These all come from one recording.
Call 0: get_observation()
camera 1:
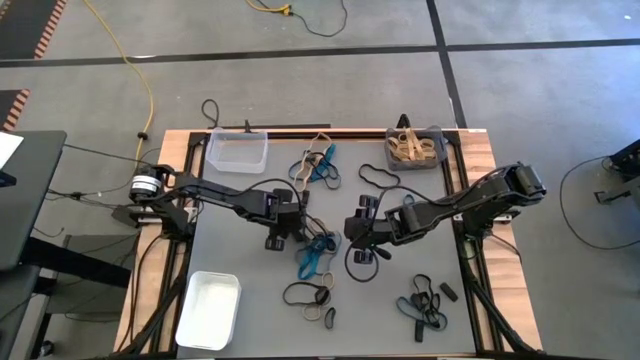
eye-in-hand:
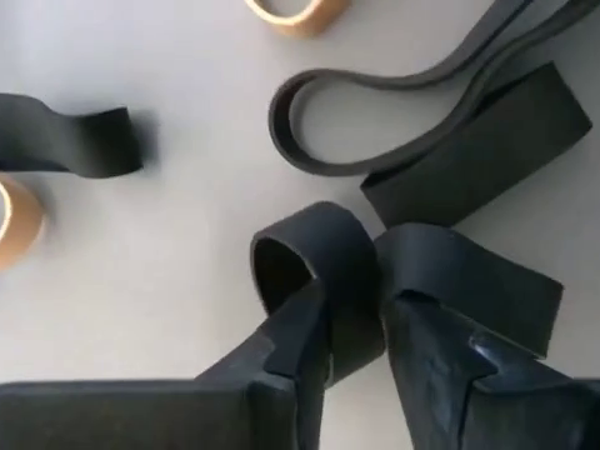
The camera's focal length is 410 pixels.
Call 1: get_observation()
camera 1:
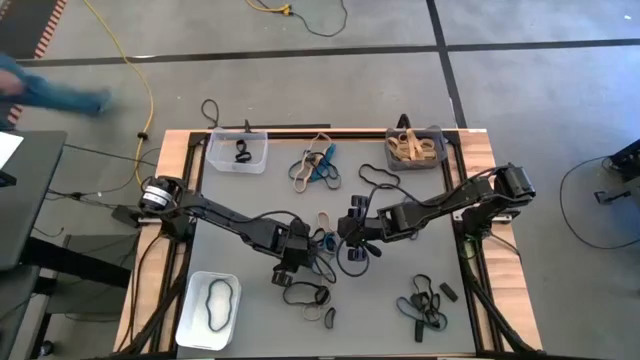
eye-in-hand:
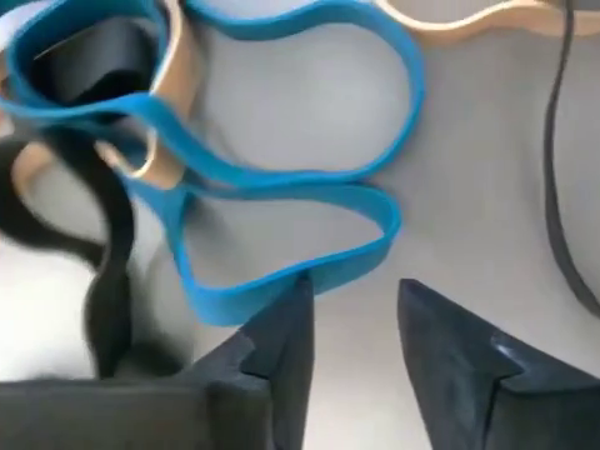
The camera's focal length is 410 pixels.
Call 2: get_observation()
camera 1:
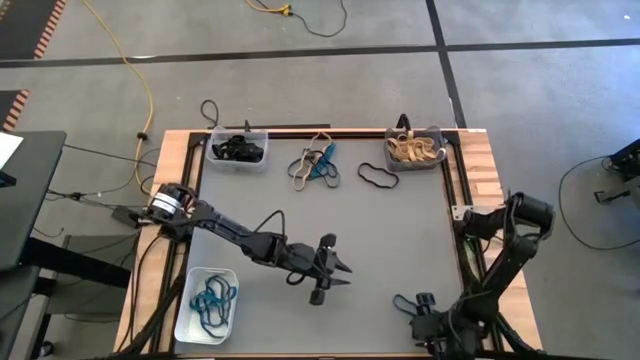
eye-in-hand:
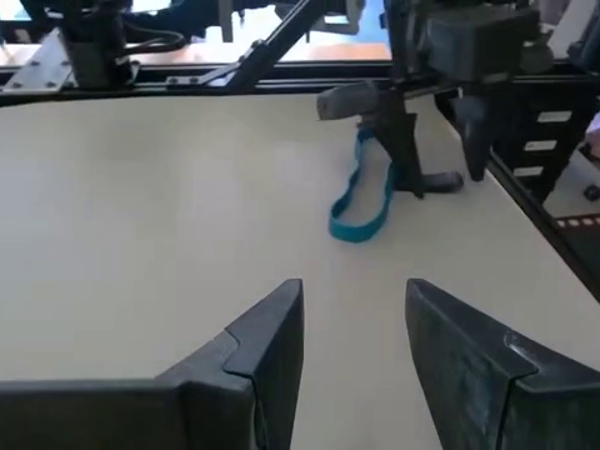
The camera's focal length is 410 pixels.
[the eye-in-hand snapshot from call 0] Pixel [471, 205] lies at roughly 3.9 inches from the camera.
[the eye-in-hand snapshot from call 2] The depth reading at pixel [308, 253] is 11.1 inches.
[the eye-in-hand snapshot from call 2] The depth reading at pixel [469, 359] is 2.7 inches.
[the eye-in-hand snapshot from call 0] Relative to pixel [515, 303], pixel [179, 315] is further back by 2.1 inches.
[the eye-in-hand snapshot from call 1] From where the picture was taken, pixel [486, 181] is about 5.0 inches away.
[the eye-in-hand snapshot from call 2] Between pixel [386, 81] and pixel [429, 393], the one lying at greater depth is pixel [386, 81].
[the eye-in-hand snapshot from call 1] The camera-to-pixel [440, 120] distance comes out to 5.1 inches.
